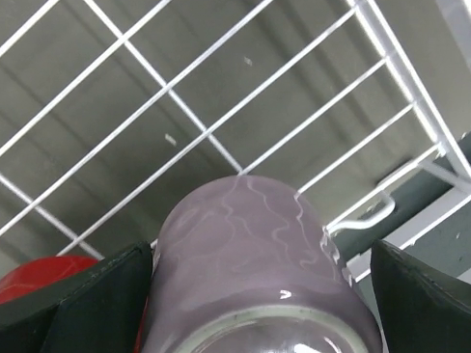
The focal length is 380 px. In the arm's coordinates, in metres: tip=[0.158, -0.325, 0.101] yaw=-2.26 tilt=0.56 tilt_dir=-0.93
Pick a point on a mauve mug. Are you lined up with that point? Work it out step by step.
Mauve mug: pixel (252, 299)
Going straight down, the gripper lands at: (259, 250)
Offset right in the image: about -0.008 m
Offset up in the image: about 0.005 m (measured parallel to the ground, though from here the point appears below the landing spot)
Image right, in the arm's axes = (cos(yaw), sin(yaw)) = (cos(-2.26), sin(-2.26)) = (-0.636, -0.772)
Image up, in the arm's axes = (-sin(yaw), cos(yaw)) = (0.772, -0.636)
Move = offset right * image right + offset up * image up = -0.008 * (-0.636, -0.772) + 0.005 * (0.772, -0.636) = (0.009, 0.003) m
New position = tip + move = (0.158, -0.325) + (0.009, 0.003) = (0.167, -0.322) m
Distance to move = sqrt(0.009^2 + 0.003^2) = 0.009 m
Lined up (within 0.02 m)? 0.009 < 0.02, so yes
